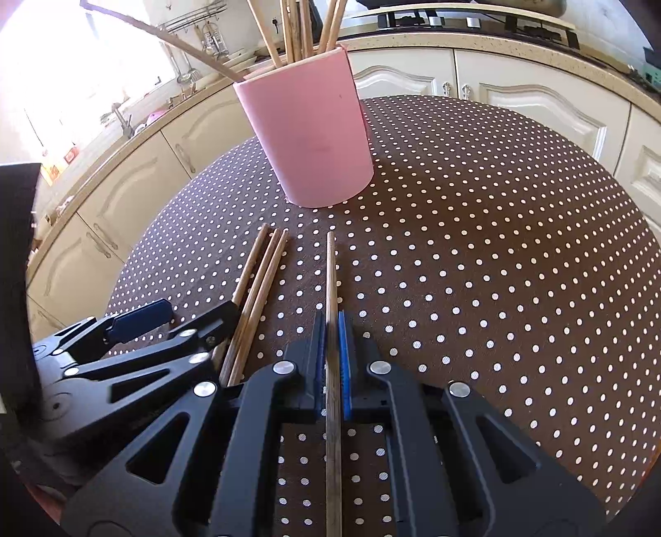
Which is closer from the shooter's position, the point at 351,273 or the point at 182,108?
the point at 351,273

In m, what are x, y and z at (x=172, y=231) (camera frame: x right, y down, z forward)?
(-0.185, -0.026, 0.251)

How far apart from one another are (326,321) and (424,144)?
0.630 ft

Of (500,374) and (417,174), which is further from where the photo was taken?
(417,174)

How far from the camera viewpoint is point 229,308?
140mm

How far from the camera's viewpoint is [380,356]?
0.090 meters

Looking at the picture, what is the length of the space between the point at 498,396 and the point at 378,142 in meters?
0.242

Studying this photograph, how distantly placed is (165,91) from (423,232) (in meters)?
1.573

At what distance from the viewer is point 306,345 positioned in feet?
0.311

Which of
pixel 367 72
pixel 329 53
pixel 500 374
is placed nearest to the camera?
pixel 500 374

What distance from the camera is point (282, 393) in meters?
0.071

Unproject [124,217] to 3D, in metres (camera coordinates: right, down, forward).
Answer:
(-0.759, -0.135, 0.696)

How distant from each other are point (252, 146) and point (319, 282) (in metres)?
0.274

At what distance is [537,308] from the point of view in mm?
102

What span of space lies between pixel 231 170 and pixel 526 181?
32.5cm

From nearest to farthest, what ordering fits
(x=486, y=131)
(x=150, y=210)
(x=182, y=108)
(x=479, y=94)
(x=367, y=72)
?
(x=486, y=131), (x=479, y=94), (x=367, y=72), (x=182, y=108), (x=150, y=210)

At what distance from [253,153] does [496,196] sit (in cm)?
29.1

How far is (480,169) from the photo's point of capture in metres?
0.179

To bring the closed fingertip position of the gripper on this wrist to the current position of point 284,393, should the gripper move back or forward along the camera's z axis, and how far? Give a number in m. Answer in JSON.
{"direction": "back", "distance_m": 0.058}

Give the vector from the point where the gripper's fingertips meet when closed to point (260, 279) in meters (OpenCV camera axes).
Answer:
(-0.049, -0.020, 0.035)

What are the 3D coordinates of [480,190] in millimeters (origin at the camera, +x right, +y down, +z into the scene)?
(111, -48, 165)

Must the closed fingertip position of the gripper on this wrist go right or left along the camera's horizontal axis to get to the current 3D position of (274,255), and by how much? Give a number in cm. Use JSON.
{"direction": "left", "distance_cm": 4.1}

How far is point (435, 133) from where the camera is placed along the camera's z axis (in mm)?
230

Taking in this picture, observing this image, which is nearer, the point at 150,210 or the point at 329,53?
the point at 329,53

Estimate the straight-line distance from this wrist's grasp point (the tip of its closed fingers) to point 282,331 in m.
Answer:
0.033

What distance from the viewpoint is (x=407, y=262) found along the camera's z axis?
146mm

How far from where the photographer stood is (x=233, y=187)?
0.266 metres
